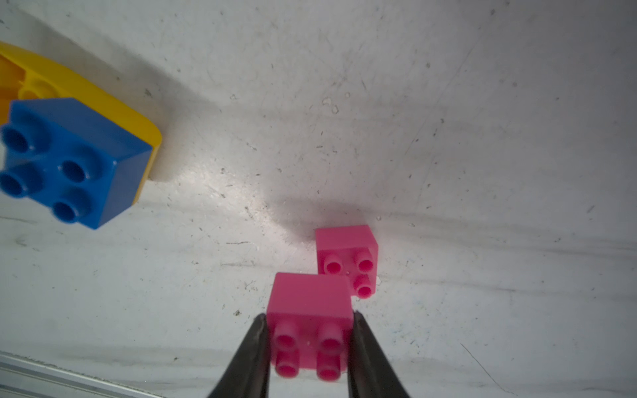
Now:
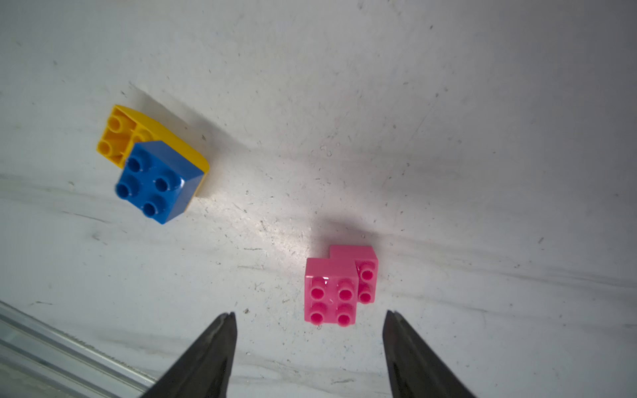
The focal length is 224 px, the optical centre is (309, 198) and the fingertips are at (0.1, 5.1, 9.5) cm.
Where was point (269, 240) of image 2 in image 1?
[259, 231]
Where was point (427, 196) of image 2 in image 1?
[463, 163]
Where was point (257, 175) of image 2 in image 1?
[235, 146]
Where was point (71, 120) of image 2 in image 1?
out of view
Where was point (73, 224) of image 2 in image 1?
out of view
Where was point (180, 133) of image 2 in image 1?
[110, 87]
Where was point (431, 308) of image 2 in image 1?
[453, 292]
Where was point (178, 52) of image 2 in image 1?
out of view
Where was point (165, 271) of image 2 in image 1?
[127, 277]
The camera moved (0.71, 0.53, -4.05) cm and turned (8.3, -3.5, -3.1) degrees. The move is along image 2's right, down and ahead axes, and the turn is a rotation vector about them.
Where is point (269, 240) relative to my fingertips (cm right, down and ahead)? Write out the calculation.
Match in image 1: (259, 231)
Lens distortion: small
Corrected for the turn = (259, 231) rotated by (-8.3, 3.5, 3.1) degrees = (269, 262)
Shift in y = 262 - 240 = 22 px
Pixels from centre = 262 - 198 = 64 px
Depth = (focal length · move down - pixels from centre · move ahead) / shift = (224 · 0.53 - 64 · (-4.05)) / 22 = (118.72 - (-259.2)) / 22 = 377.92 / 22 = 17.2 cm
Right of the camera ≈ -3.0 cm
Down from the camera ≈ 3.0 cm
Offset = (right, down, depth) - fingertips = (-3.0, 3.0, 17.2) - (0.1, 5.1, 9.5) = (-3.1, -2.1, 7.7) cm
If I closed now, would that point be between the fingertips? no
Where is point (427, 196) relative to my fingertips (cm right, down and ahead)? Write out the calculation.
Match in image 1: (463, 163)
Lens distortion: small
Corrected for the turn = (463, 163) rotated by (-8.3, 3.5, 3.1) degrees = (483, 204)
Shift in x = 483 - 427 = 56 px
Pixels from centre = 483 - 309 = 174 px
Depth = (focal length · move right - pixels from centre · move ahead) / shift = (224 · 0.71 - 174 · (-4.05)) / 56 = (159.04 - (-704.7)) / 56 = 863.74 / 56 = 15.4 cm
Right of the camera = (x - centre x) · depth / focal length = (427 - 309) · 15.4 / 224 = 8.1 cm
Down from the camera = (y - centre y) · depth / focal length = (196 - 198) · 15.4 / 224 = -0.1 cm
Offset = (right, down, depth) - fingertips = (8.1, -0.1, 15.4) - (0.1, 5.1, 9.5) = (8.0, -5.2, 5.9) cm
If I closed now, would that point be between the fingertips? no
